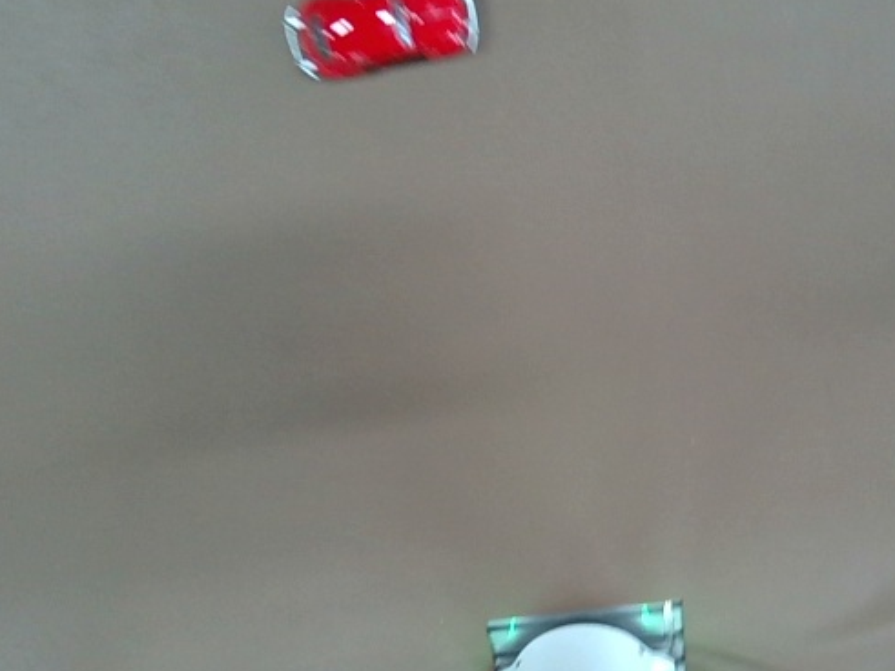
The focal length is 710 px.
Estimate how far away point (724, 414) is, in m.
0.593
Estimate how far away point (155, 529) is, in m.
0.640
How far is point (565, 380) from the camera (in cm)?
57.4
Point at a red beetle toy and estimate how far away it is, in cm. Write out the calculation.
Position in the image: (341, 35)
Opposite edges: (288, 42), (475, 15)
Apparent span = √((475 - 288)² + (42 - 15)²) = 189 px
True span ≈ 12.3 cm
Distance = focal length × true span / apparent span = 710 × 12.3 / 189 = 46.2 cm
